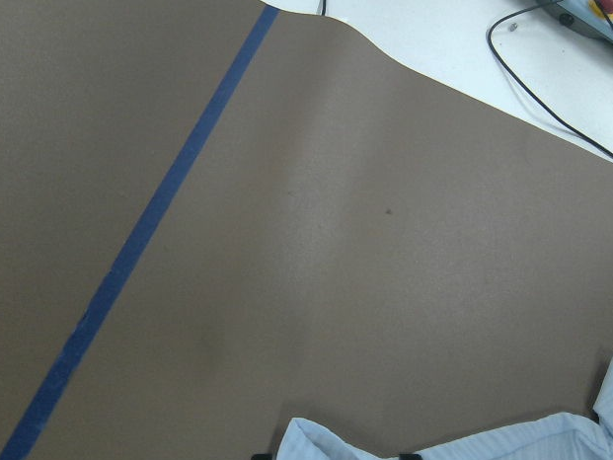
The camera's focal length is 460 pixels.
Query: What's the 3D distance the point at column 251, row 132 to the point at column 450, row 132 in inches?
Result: Straight line: 5.4 inches.
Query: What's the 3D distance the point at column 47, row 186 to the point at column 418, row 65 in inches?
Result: Straight line: 15.0 inches.
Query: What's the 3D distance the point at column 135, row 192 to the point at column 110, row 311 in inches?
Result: Straight line: 2.5 inches.
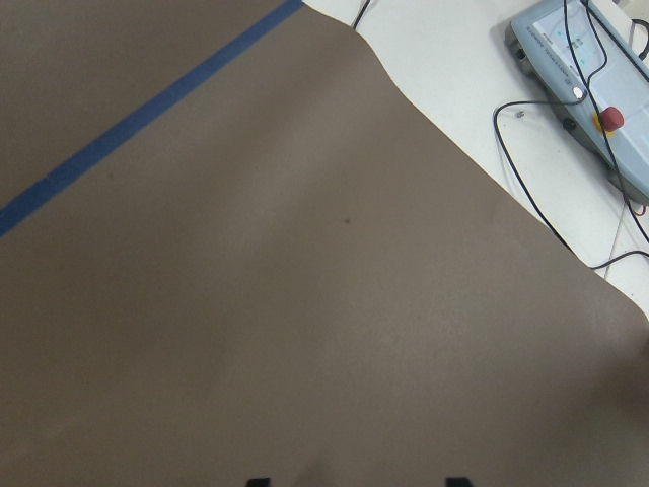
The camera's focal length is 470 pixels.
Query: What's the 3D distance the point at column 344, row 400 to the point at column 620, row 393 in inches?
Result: Straight line: 8.5 inches.
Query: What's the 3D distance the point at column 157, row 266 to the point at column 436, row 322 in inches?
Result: Straight line: 6.4 inches.
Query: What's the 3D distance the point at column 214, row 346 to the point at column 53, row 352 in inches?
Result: Straight line: 2.6 inches.
